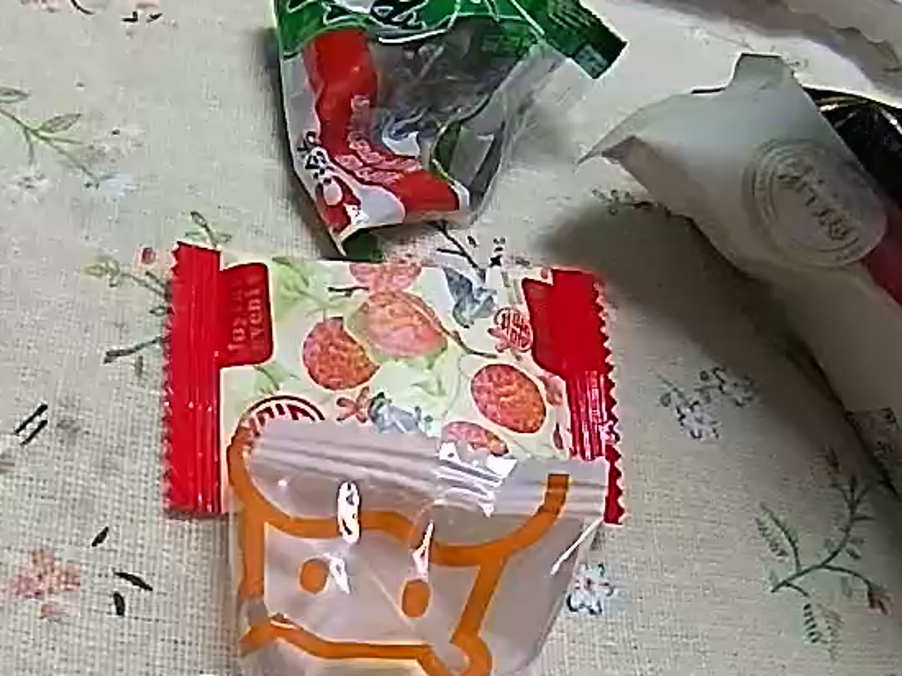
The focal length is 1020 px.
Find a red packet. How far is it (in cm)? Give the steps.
Location: (473, 353)
Endpoints: (166, 380), (610, 385)
Apparent span = sqrt((610 - 166)^2 + (385 - 380)^2) = 444 px
Real span ≈ 6.3 cm
Distance from the camera = focal length * real span / apparent span = 1020 * 6.3 / 444 = 14.5 cm
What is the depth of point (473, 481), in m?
0.122
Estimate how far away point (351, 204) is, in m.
0.153
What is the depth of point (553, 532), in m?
0.121
